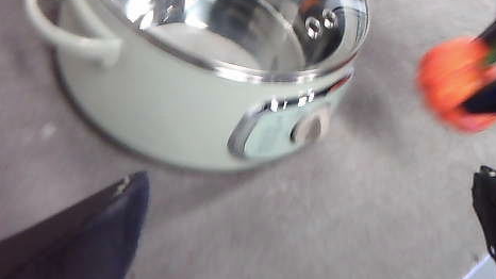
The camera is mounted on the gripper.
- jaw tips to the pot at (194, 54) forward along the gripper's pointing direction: 18.3 centimeters.
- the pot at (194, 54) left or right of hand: Left.
